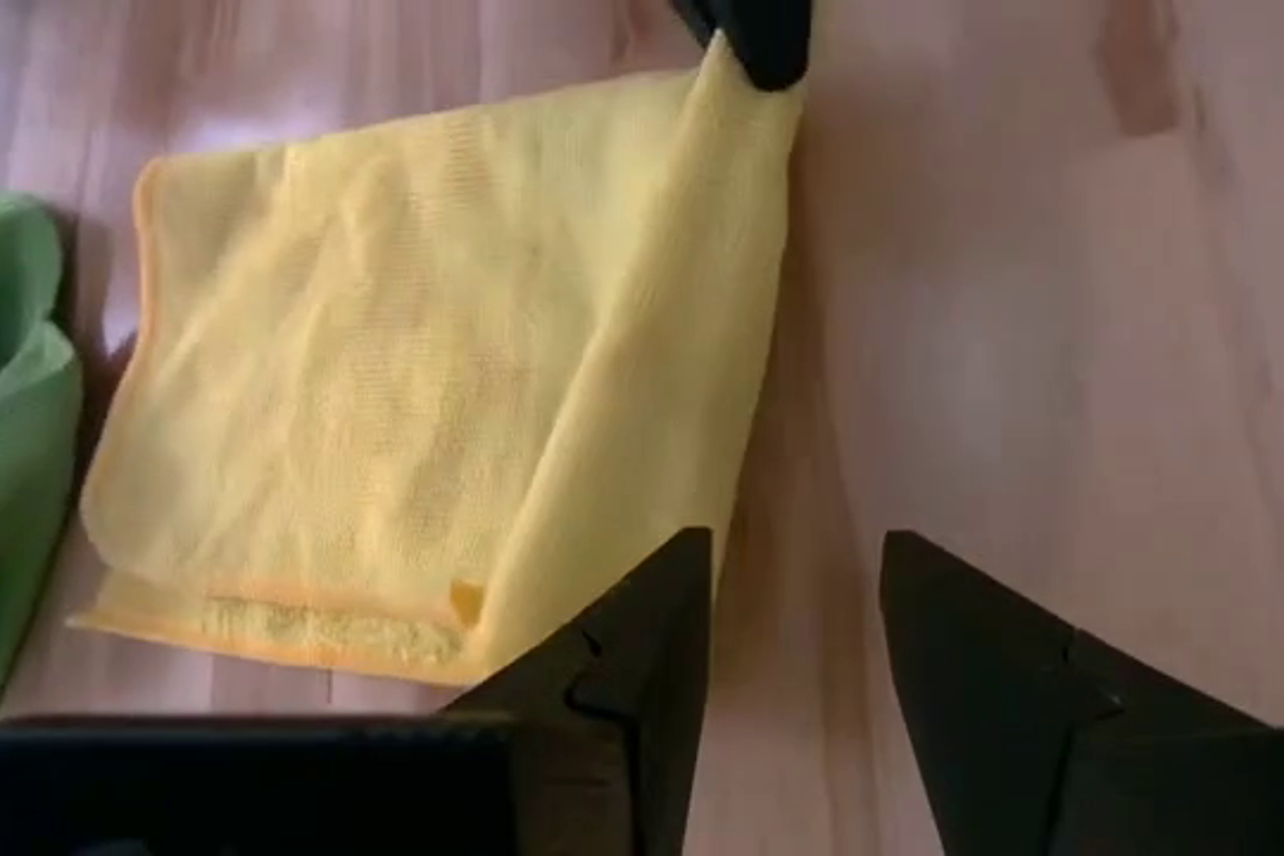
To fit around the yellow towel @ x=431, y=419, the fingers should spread 14.4 cm.
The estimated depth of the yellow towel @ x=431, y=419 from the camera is 18.8 cm.
